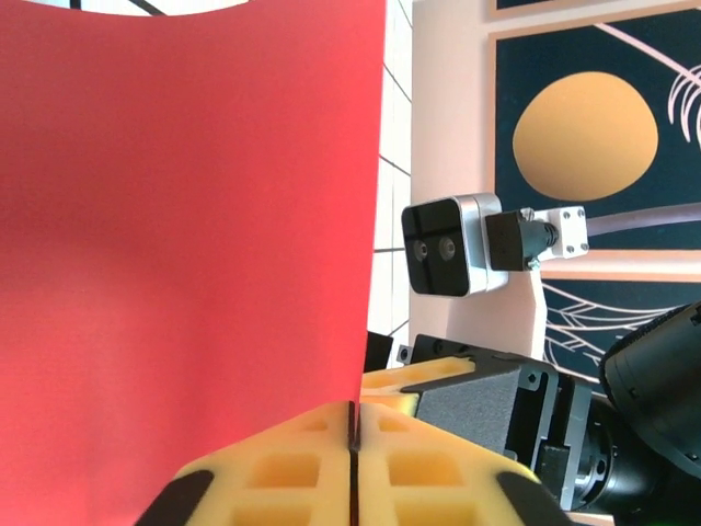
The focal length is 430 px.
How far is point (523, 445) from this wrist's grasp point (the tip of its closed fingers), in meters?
0.070

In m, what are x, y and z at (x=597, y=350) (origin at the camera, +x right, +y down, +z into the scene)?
(0.345, 0.117, 0.595)

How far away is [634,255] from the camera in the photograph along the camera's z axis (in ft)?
1.894

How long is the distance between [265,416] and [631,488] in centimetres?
16.1

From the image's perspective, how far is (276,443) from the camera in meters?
0.073

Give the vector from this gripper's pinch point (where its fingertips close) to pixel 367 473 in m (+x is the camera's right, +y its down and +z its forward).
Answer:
(0.001, -0.003, -0.030)

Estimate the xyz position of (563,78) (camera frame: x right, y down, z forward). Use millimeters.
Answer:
(299, -260, 596)

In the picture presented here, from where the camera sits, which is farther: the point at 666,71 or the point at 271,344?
the point at 666,71

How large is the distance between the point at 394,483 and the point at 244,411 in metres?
0.115

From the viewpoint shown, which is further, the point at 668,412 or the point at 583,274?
the point at 583,274

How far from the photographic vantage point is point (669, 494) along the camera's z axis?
18.6cm

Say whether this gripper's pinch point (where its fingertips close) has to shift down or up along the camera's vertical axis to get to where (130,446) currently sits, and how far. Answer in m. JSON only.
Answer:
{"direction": "down", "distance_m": 0.029}

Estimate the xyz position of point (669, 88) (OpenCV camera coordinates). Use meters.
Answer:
(0.418, -0.231, 0.558)

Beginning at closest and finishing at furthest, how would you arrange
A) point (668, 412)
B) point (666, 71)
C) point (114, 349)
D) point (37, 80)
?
point (37, 80)
point (114, 349)
point (668, 412)
point (666, 71)

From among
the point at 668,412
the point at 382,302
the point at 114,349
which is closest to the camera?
the point at 114,349

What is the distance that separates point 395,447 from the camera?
7.1cm

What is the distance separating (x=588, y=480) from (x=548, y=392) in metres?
0.073

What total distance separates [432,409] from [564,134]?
60.2cm

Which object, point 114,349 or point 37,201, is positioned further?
point 114,349

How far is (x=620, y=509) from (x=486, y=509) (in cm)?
18.6

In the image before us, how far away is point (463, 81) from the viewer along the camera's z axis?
633 mm

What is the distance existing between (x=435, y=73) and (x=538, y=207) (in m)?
0.249

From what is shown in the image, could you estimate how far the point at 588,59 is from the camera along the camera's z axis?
0.586 meters

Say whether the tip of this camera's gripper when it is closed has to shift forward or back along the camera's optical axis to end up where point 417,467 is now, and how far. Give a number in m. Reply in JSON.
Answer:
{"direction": "back", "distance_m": 0.022}

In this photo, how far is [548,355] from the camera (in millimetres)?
615

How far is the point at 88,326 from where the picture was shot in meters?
0.139

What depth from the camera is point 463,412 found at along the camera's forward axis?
0.116 meters
